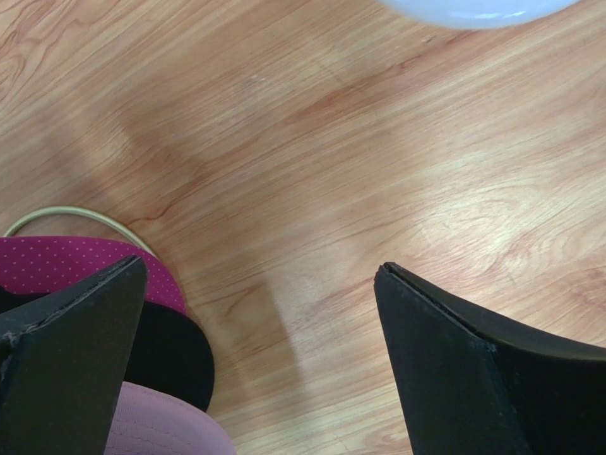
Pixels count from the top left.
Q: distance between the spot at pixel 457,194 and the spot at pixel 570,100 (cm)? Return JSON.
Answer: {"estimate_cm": 5.9}
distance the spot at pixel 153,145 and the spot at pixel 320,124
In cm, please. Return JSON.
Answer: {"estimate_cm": 9.2}
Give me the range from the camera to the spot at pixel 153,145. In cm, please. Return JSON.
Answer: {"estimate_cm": 21.5}
